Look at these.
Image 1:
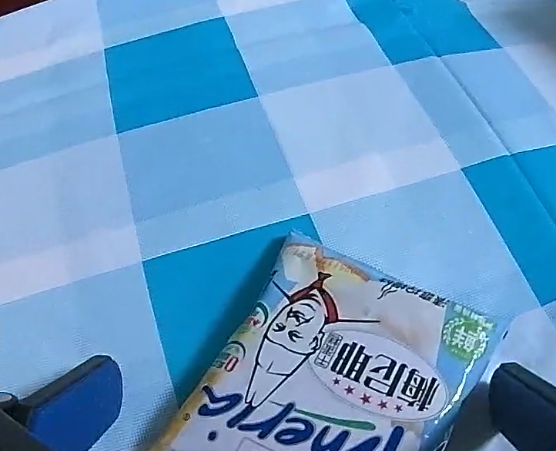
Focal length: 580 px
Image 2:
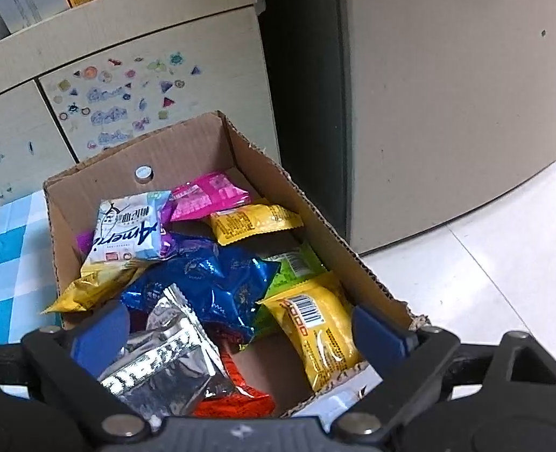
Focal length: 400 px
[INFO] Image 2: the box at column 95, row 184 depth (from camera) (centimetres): 36
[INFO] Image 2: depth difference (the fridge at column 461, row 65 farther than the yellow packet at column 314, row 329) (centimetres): 20
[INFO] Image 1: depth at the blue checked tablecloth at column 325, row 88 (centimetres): 21
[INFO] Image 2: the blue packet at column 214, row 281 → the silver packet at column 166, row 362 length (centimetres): 6
